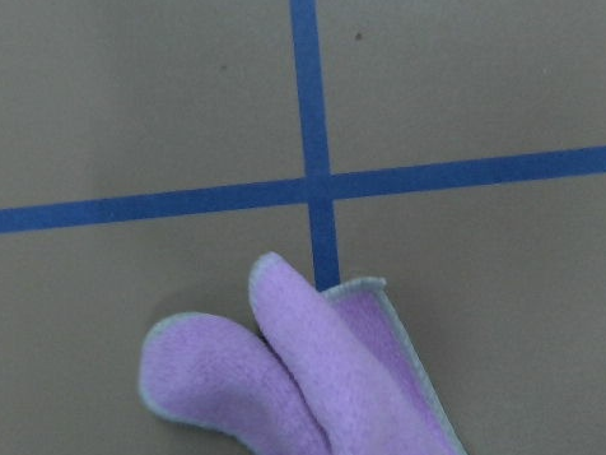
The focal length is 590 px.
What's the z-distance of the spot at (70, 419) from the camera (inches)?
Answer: 9.8 in
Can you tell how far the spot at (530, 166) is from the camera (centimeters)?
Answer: 22.2 cm
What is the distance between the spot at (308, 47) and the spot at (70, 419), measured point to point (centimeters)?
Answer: 18.1 cm
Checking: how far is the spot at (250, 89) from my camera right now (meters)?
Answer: 0.230 m
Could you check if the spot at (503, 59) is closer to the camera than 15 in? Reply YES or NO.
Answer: YES
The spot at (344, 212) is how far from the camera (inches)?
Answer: 9.1 in
